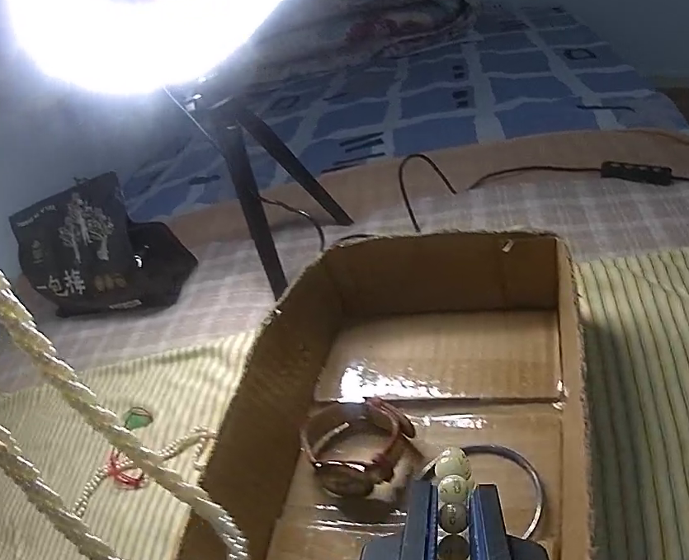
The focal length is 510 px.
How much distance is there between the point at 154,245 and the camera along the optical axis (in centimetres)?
48.2

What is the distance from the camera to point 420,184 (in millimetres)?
512

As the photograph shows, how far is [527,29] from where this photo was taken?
1062mm

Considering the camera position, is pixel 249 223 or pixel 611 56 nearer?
pixel 249 223

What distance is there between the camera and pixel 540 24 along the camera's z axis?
1078mm

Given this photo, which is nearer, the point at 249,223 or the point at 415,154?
the point at 249,223

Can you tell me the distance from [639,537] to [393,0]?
3.518 ft

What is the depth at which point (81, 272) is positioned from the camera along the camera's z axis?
0.505m

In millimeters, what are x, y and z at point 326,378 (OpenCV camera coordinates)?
(-12, 64, 327)

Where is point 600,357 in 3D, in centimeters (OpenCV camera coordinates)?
(15.1, 4.3, 27.1)

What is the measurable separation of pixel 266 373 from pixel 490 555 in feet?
0.733

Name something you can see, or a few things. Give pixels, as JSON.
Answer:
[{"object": "open cardboard box", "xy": [568, 367]}, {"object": "twisted cream pearl rope necklace", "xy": [28, 334]}, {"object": "yellowish bead bracelet", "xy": [453, 491]}, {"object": "brown-strapped watch", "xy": [358, 449]}, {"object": "thin metal bangle", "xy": [527, 482]}]

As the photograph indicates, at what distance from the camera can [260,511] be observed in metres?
0.251

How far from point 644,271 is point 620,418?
0.423 feet

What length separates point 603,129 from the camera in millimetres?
537

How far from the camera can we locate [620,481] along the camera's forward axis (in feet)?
0.688

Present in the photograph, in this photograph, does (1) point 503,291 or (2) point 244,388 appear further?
(1) point 503,291

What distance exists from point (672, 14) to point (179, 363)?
1.683m
